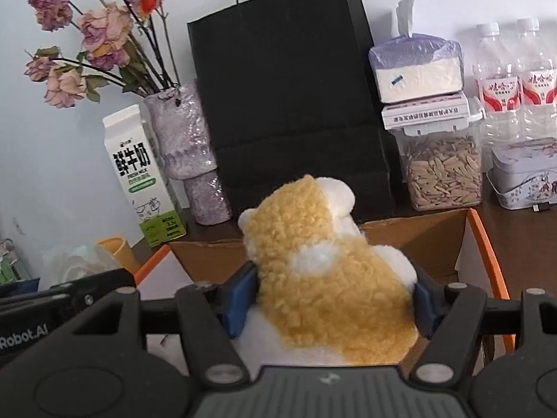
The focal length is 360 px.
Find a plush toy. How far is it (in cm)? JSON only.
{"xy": [334, 296], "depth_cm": 11.2}
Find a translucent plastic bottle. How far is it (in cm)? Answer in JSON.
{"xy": [540, 89], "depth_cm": 41.4}
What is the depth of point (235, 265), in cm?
36.9
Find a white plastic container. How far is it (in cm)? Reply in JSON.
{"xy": [529, 172], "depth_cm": 38.2}
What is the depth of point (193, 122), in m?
0.518
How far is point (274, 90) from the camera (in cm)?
46.3
